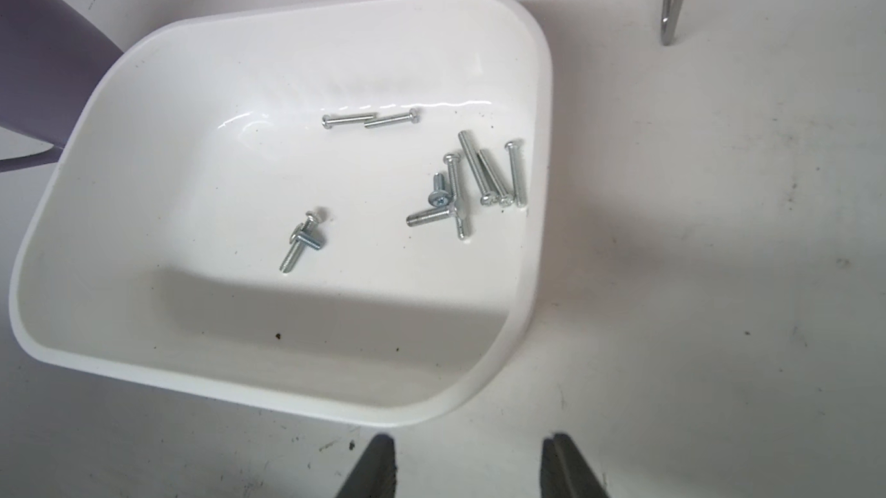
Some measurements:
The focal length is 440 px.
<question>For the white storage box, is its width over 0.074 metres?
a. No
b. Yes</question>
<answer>b</answer>
